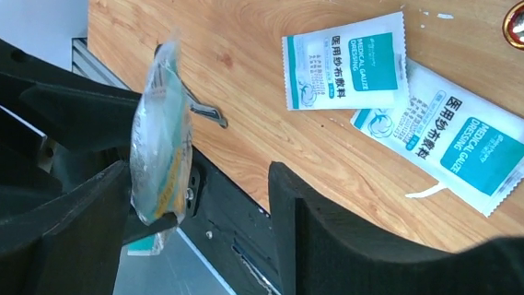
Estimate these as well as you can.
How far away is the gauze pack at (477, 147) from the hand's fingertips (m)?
I'd put it at 0.170 m.

